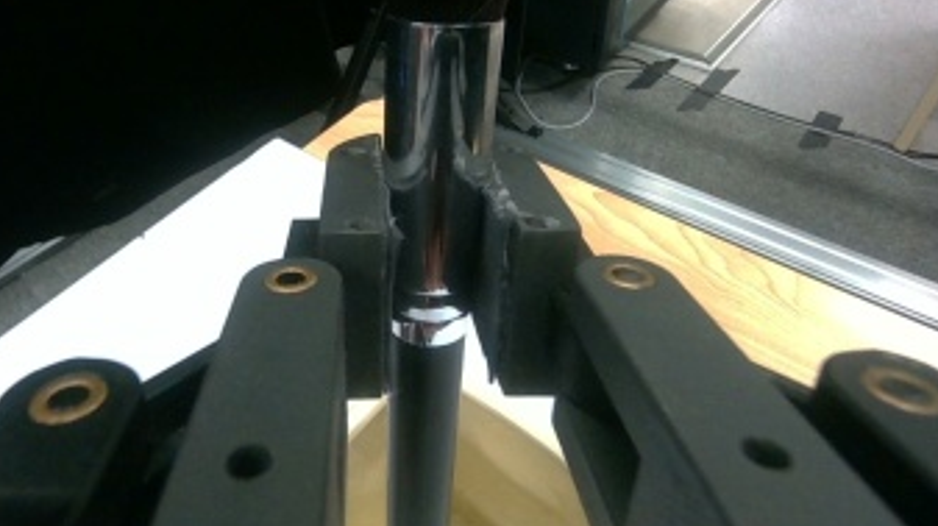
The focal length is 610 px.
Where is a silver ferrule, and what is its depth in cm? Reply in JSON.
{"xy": [441, 57], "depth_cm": 8.7}
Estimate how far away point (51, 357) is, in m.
0.34
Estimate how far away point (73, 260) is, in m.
1.41
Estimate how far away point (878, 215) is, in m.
1.17
